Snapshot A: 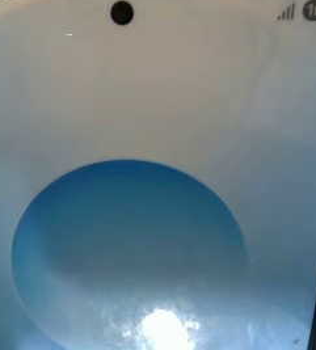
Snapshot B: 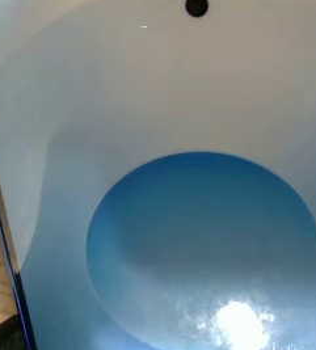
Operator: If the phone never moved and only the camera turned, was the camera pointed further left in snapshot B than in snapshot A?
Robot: Yes
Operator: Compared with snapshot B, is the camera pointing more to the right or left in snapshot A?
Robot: Right
